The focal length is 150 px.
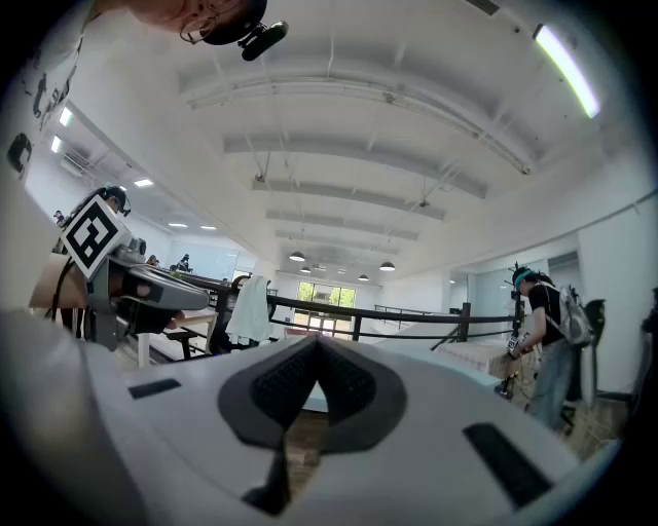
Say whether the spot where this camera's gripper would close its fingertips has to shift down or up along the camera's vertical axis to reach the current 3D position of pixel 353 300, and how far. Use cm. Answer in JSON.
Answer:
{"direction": "down", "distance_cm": 164.4}

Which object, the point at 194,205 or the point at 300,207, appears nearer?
the point at 194,205

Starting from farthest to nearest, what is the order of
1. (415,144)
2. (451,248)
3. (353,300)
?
1. (353,300)
2. (451,248)
3. (415,144)

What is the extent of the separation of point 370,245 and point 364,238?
0.503m

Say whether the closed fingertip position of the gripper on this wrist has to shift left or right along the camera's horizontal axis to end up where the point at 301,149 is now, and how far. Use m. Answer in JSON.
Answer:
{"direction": "left", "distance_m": 0.377}

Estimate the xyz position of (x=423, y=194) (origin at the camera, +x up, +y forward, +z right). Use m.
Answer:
(1.728, 3.417, 2.584)

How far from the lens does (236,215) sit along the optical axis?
3.834m

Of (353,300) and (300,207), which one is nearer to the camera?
(300,207)

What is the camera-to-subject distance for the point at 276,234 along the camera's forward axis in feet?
21.039

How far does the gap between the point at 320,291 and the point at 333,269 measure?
43.85 inches

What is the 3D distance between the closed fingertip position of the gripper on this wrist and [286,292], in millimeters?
6777

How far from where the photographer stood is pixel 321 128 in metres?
2.178

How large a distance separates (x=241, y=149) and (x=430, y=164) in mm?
3752

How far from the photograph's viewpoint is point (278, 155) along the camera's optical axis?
280.7 centimetres

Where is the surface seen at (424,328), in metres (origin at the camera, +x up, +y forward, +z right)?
(-1.480, 2.937, 2.248)

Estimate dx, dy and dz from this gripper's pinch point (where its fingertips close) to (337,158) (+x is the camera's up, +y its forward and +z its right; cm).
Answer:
(220.6, 278.6, 32.2)

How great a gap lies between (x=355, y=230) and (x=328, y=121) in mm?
3728

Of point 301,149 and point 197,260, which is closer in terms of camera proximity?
point 301,149

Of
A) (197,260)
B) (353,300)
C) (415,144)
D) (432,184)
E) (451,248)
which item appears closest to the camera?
(415,144)

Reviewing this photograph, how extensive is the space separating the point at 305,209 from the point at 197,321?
14.754 feet

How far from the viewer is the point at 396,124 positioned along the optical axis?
1867 millimetres

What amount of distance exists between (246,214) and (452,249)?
20.042ft

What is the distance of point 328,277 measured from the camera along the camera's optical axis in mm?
6735

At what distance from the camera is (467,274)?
4174 millimetres

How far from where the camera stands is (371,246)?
6393mm

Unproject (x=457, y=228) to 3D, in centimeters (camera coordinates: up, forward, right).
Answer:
(95.3, 360.7, 386.3)

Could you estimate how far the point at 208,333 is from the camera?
1.073m
